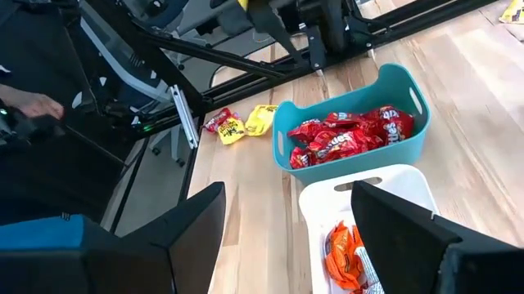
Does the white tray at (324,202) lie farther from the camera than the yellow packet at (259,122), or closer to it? closer
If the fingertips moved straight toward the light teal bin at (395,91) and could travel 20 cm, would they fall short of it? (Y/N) Y
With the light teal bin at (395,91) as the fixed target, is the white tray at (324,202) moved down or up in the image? up
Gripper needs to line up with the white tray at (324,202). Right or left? right
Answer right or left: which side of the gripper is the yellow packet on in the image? left
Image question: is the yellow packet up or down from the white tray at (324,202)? up
